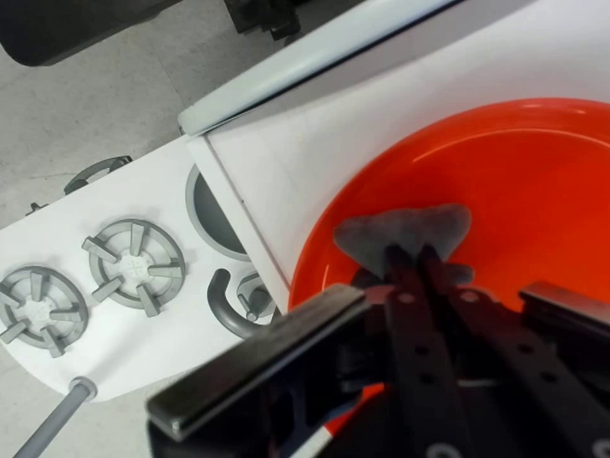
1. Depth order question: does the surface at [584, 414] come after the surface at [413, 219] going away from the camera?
No.
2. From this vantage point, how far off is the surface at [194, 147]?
19.8 centimetres.
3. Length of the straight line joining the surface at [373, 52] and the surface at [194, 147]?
8.2 centimetres.
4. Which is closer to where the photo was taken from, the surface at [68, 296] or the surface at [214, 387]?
The surface at [214, 387].
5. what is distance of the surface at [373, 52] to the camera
17.5 centimetres.
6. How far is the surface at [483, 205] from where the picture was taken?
18.1 centimetres.
